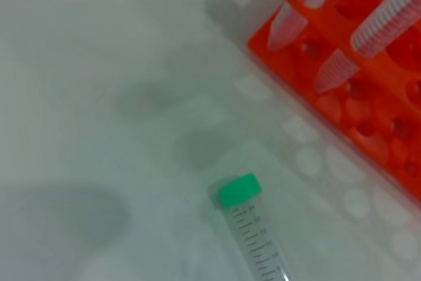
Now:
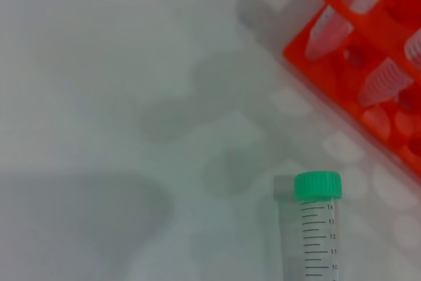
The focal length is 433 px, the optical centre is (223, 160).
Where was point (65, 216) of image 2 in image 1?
[49, 189]
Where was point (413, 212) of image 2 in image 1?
[362, 186]
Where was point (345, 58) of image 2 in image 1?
[303, 50]
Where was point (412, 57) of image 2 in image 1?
[358, 47]
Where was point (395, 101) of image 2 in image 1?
[347, 89]
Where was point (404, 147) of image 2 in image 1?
[353, 129]
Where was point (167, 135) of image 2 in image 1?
[142, 116]
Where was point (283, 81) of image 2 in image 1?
[247, 70]
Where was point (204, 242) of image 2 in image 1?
[177, 213]
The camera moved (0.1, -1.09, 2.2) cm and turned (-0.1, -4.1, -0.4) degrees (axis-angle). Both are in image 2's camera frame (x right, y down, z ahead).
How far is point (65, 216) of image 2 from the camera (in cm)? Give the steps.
Same point in image 1: (49, 189)
Lens distortion: small
With the camera's turn undone = (49, 189) rotated by (0.1, 4.1, 0.4) degrees = (84, 186)
Shift in y = 186 - 216 = -30 px
Pixels from centre = 186 - 160 = 26 px
Depth = (focal length · move down - pixels from centre · move ahead) / shift = (433 · (-1.09) - 26 · 2.2) / (-30) = (-471.97 - 57.2) / (-30) = -529.17 / (-30) = 17.6 cm
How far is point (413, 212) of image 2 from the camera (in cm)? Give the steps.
Same point in image 1: (362, 186)
Lens distortion: small
With the camera's turn undone = (362, 186) rotated by (0.1, 4.1, 0.4) degrees = (397, 187)
Shift in y = 187 - 212 = -25 px
Pixels from centre = 187 - 160 = 27 px
Depth = (focal length · move down - pixels from centre · move ahead) / shift = (433 · (-1.09) - 27 · 2.2) / (-25) = (-471.97 - 59.4) / (-25) = -531.37 / (-25) = 21.3 cm
